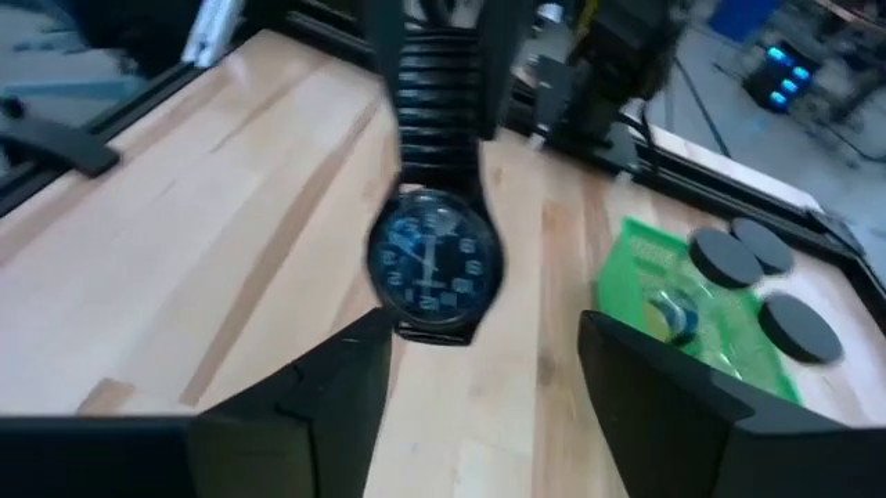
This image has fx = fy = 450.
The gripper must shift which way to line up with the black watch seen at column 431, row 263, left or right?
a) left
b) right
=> a
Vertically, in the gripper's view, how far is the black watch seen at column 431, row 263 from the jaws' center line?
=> 1.4 cm up
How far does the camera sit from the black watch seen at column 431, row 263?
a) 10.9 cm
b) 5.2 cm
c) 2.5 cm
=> a
